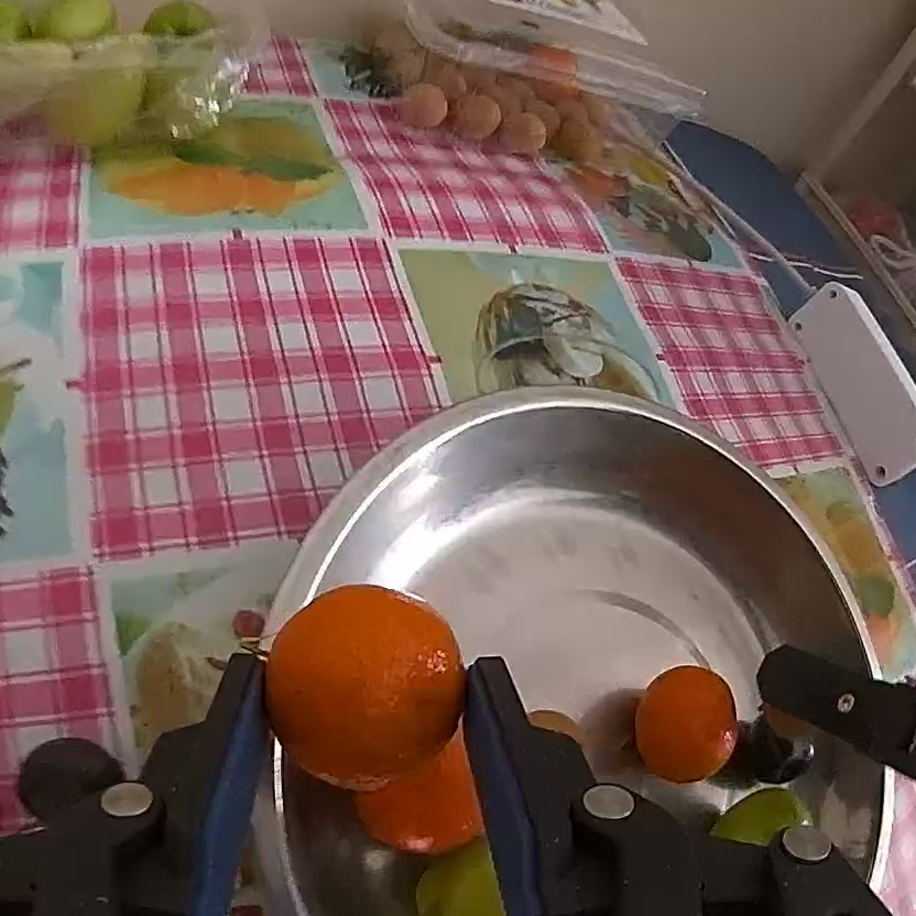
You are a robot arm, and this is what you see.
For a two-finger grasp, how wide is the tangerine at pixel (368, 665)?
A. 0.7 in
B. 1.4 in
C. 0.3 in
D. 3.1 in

B

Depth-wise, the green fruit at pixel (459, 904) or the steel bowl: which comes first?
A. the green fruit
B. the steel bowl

A

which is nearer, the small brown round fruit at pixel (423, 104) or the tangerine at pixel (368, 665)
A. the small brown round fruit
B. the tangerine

B

